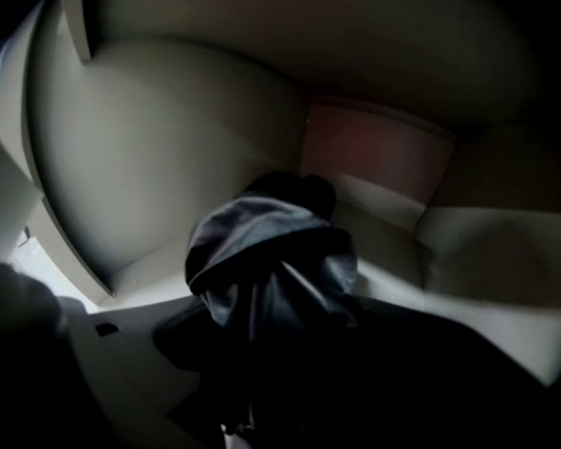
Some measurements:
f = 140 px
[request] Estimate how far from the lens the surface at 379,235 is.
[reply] I'd estimate 227 mm.
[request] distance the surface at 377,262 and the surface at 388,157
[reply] Just about 198 mm.
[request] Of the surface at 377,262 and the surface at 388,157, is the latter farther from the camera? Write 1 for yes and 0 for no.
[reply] 1
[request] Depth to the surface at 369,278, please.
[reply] Looks like 155 mm.
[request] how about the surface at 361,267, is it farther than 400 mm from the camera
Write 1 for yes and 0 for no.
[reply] 0
